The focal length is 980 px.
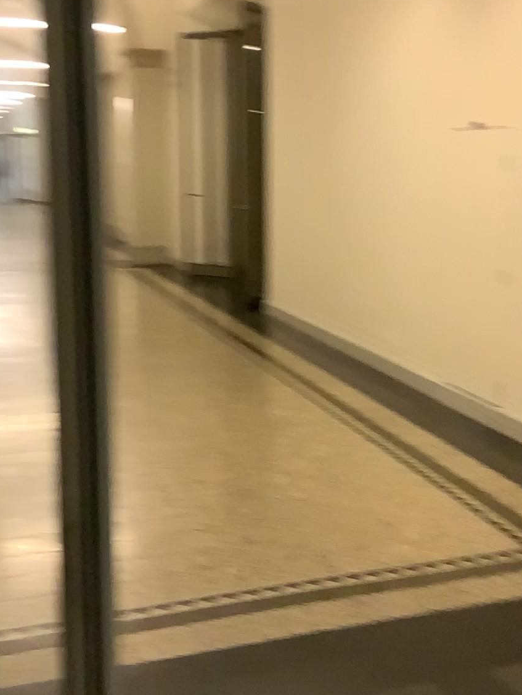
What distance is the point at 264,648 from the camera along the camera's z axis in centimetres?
321

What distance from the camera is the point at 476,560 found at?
3877mm

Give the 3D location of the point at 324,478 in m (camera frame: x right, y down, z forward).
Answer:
(0.32, 0.64, 4.90)

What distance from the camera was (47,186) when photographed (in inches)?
79.5

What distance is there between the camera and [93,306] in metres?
2.13

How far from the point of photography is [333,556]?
13.0 feet

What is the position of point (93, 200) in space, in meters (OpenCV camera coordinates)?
(-0.35, -0.31, 2.09)

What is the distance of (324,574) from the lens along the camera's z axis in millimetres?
3770

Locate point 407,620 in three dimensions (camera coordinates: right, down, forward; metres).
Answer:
(0.50, 0.93, 3.39)

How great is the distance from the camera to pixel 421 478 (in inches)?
192

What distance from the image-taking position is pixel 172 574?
150 inches

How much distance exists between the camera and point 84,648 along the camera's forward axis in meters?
2.18
